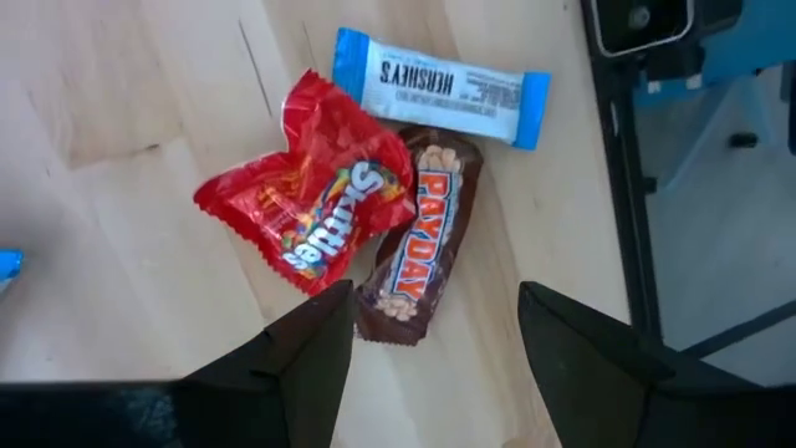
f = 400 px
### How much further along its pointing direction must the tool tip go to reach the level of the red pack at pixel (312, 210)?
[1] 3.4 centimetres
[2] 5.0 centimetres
[2] 5.0 centimetres

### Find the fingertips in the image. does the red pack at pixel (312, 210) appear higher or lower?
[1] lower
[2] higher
[2] higher

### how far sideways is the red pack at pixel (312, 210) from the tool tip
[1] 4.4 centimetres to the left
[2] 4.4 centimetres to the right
[1] 4.4 centimetres to the left

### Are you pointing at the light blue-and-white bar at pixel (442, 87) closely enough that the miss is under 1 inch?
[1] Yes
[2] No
[2] No

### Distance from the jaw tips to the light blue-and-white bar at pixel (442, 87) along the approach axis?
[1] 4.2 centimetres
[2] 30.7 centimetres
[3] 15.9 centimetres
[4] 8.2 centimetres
[4] 8.2 centimetres

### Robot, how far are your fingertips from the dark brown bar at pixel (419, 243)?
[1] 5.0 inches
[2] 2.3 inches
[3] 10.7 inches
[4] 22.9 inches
[2] 2.3 inches

